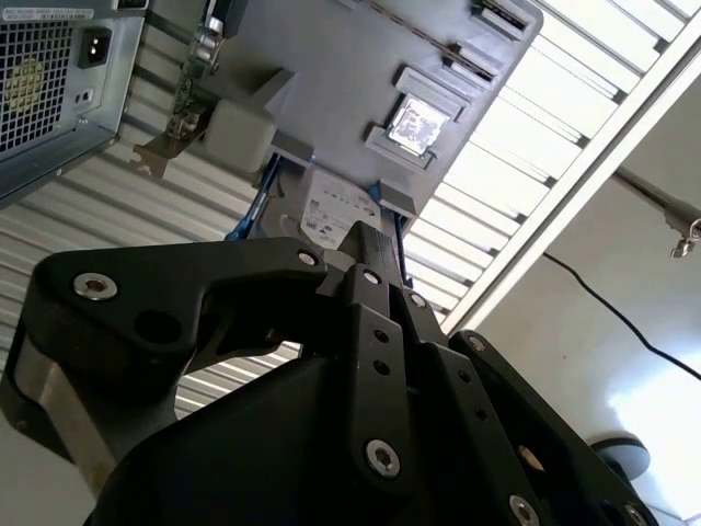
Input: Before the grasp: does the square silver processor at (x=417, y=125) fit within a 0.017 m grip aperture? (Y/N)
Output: N
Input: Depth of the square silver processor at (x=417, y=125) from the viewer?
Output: The depth is 32.7 cm.
